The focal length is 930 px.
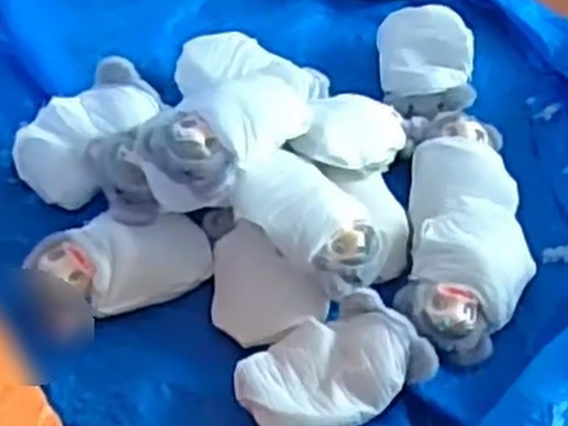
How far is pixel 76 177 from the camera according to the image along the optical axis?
1.041 meters

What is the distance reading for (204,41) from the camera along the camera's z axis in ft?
3.783

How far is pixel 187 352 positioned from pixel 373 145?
304mm

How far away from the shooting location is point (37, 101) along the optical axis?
1148mm

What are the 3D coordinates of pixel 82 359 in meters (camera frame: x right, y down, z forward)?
(-0.200, 0.146, 0.949)

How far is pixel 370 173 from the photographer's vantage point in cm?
103.0

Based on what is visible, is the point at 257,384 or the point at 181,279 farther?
the point at 181,279

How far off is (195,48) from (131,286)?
1.095 ft

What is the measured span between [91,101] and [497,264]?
48.8 centimetres

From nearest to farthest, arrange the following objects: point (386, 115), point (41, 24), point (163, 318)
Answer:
1. point (163, 318)
2. point (386, 115)
3. point (41, 24)

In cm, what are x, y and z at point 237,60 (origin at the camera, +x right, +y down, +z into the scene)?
(-5.5, -18.4, 113.5)

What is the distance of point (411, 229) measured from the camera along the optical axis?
103.0 centimetres

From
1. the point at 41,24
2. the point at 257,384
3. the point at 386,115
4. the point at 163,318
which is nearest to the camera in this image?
the point at 257,384

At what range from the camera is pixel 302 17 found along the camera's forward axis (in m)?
1.285

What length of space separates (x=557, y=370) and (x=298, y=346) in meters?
0.249

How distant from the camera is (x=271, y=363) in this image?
90.3 cm

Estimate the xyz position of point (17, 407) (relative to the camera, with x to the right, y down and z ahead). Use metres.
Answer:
(-0.176, 0.129, 0.638)

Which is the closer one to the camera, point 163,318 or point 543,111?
point 163,318

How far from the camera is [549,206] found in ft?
3.559

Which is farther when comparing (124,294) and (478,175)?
(478,175)

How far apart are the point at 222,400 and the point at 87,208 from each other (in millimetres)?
282

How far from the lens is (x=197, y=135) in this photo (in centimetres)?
93.4

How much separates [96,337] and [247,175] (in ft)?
0.724
